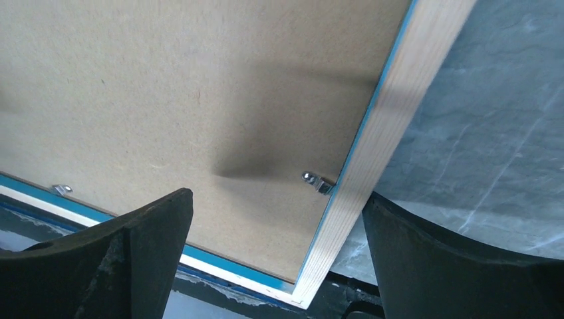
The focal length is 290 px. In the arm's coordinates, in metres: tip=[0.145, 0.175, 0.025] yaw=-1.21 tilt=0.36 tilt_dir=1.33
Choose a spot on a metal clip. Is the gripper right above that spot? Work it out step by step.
Metal clip: at (324, 185)
Where the gripper would land: (281, 182)
Error right in the image ≈ 0.023 m
Error up in the image ≈ 0.004 m
Image right, in the arm's axes = (cos(yaw), sin(yaw)) = (cos(-1.21), sin(-1.21)) = (0.353, -0.936)
Image up, in the arm's axes = (-sin(yaw), cos(yaw)) = (0.936, 0.353)
Move = error right × image right + error up × image up = 0.023 × (0.353, -0.936) + 0.004 × (0.936, 0.353) = (0.012, -0.020) m
New position = tip + move = (0.145, 0.175) + (0.012, -0.020) = (0.157, 0.155) m
Length of the move = √(0.012² + (-0.020)²) = 0.023 m
Lined up (within 0.02 m)? 0.023 ≥ 0.02, so no
